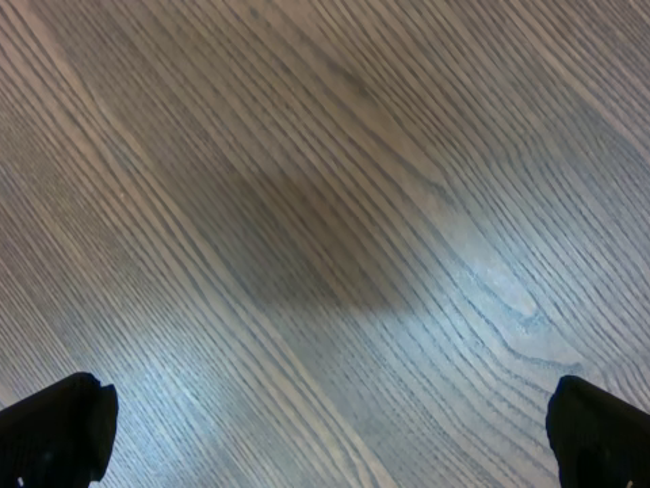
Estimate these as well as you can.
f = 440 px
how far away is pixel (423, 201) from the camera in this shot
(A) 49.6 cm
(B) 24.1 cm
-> B
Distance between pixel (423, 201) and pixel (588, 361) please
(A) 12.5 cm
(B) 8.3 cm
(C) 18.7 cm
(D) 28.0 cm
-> A
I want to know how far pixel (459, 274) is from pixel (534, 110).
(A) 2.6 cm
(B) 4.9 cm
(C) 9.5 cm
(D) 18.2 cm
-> C
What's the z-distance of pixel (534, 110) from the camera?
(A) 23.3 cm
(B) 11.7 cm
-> A
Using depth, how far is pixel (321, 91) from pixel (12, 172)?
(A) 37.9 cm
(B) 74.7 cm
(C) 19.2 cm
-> C
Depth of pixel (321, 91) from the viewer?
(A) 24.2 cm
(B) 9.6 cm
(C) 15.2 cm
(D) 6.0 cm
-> A
